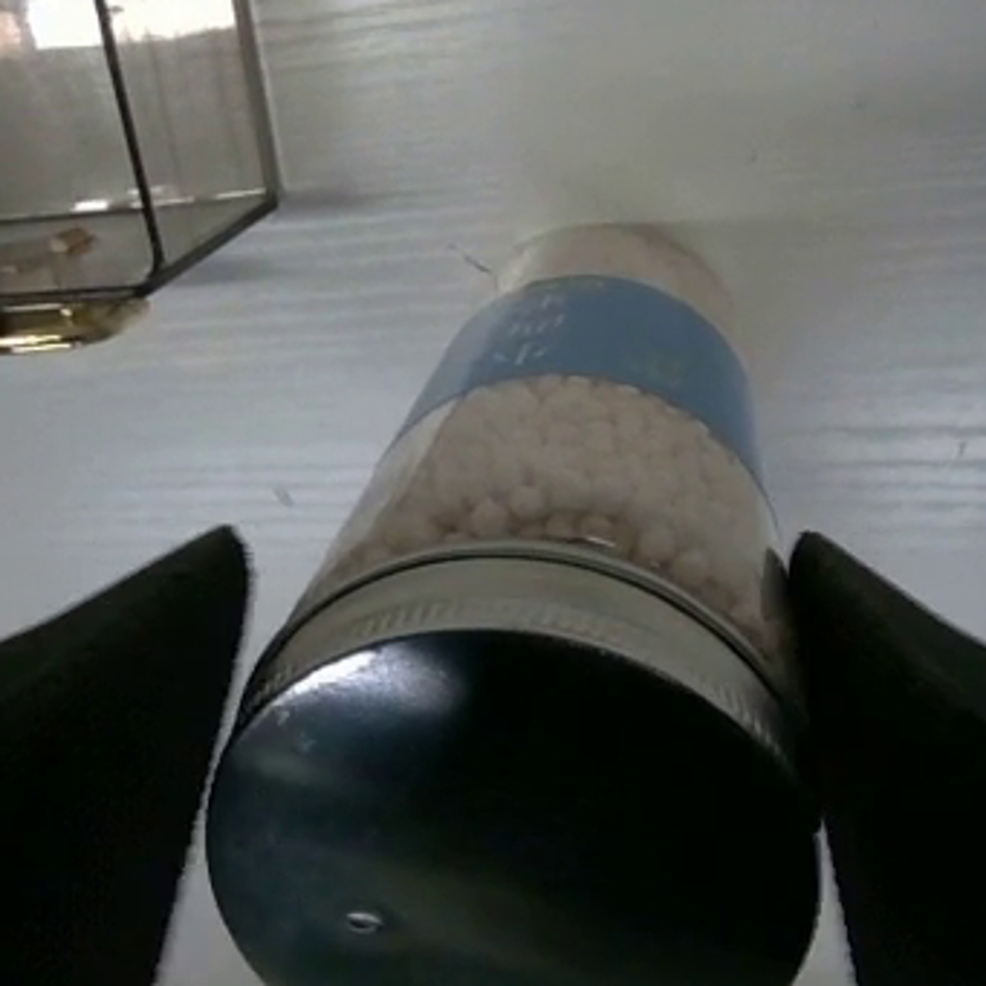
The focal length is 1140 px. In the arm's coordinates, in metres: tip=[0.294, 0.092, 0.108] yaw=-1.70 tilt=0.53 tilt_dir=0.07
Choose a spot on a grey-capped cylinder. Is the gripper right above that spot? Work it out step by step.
Grey-capped cylinder: at (576, 446)
Spot straight below the gripper: (513, 553)
Gap right in the picture ~ 0.010 m
Gap up in the picture ~ 0.022 m
Picture right, in the arm's axes = (cos(yaw), sin(yaw)) = (cos(-1.70), sin(-1.70)) = (-0.129, -0.992)
Picture up, in the arm's axes = (-sin(yaw), cos(yaw)) = (0.992, -0.129)
Move = gap right * picture right + gap up * picture up = 0.010 * (-0.129, -0.992) + 0.022 * (0.992, -0.129) = (0.021, -0.013) m
Target = tip + move = (0.294, 0.092) + (0.021, -0.013) = (0.315, 0.079) m
Distance to move = sqrt(0.021**2 + (-0.013)**2) = 0.025 m
Lined up (within 0.02 m)? 0.025 >= 0.02, so no
